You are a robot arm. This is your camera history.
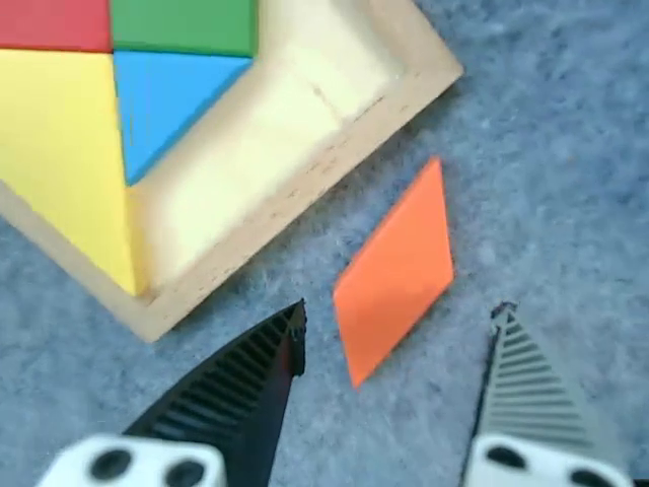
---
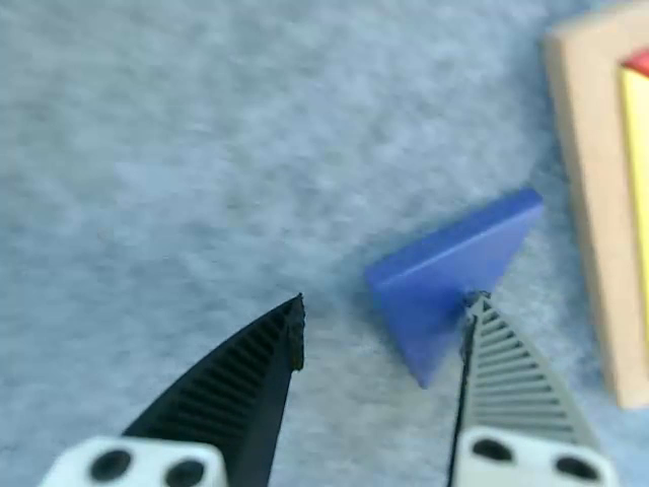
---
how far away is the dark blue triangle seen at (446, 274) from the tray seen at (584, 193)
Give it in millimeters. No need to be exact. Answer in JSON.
{"estimate_mm": 36}
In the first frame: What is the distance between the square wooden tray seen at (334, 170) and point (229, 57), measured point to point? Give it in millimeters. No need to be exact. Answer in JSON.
{"estimate_mm": 39}
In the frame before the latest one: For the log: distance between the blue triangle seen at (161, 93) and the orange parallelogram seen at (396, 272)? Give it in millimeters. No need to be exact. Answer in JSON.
{"estimate_mm": 80}
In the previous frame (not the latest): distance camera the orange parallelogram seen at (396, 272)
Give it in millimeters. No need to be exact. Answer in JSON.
{"estimate_mm": 134}
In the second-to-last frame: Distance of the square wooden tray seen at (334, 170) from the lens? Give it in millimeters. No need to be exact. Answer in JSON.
{"estimate_mm": 127}
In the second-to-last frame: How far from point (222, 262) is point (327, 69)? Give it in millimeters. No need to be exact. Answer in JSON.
{"estimate_mm": 63}
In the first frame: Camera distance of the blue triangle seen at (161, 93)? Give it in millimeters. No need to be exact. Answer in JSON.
{"estimate_mm": 119}
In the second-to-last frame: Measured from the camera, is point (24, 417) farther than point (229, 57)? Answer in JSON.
{"estimate": true}
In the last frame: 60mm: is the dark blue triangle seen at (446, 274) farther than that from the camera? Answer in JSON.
{"estimate": true}
